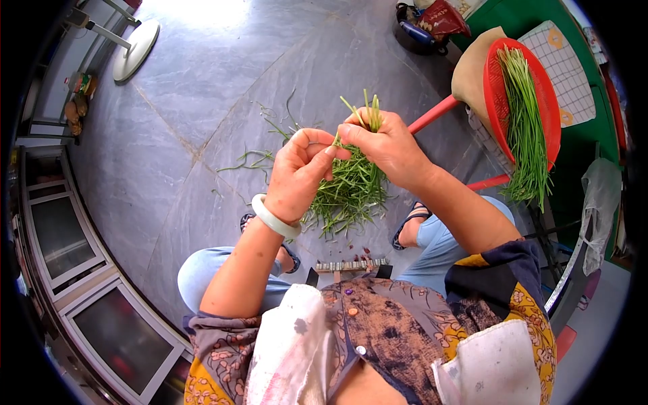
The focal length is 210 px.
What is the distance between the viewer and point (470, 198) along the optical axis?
21.9 cm

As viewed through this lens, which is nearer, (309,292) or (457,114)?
(309,292)

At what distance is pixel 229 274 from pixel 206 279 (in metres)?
0.081

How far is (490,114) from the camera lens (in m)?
0.299

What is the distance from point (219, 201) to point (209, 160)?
159 mm

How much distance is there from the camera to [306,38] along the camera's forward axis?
618mm

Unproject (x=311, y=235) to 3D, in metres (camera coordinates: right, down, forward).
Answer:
(-0.039, 0.132, 0.728)

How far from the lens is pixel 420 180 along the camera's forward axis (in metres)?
0.228

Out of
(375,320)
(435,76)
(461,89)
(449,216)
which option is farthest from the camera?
(435,76)

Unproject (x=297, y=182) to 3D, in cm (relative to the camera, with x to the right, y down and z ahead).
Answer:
(-2.8, -1.7, 23.6)

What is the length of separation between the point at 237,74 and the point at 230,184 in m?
0.424

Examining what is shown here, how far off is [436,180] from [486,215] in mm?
93

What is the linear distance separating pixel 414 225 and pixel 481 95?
1.458 feet

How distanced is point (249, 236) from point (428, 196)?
8.97 inches

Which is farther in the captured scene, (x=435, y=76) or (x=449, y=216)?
(x=435, y=76)

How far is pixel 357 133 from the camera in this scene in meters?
0.236

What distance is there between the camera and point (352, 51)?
2.035ft

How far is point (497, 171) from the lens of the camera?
0.696 m

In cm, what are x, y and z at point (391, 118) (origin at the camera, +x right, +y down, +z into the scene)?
(8.3, -9.4, 22.6)

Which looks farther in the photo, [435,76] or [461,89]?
[435,76]

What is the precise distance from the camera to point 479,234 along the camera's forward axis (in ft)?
0.707

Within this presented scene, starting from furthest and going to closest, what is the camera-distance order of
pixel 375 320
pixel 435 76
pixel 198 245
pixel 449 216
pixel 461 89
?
pixel 198 245 → pixel 435 76 → pixel 461 89 → pixel 449 216 → pixel 375 320

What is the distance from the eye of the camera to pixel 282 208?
0.237 meters
